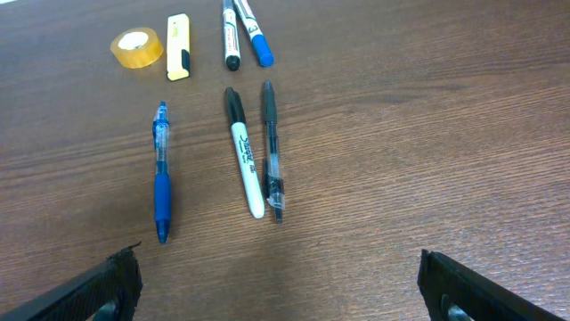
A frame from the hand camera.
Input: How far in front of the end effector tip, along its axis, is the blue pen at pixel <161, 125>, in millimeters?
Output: About 181 mm
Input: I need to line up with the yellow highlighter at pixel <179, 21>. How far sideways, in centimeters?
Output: 12.7 cm left
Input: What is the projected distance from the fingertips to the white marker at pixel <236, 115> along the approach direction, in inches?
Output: About 6.9 in
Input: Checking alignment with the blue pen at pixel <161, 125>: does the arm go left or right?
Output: Left
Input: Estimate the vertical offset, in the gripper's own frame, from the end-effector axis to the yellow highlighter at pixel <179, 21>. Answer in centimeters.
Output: 7.8 cm up
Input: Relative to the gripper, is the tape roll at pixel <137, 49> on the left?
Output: Yes
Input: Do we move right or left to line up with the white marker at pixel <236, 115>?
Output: Left
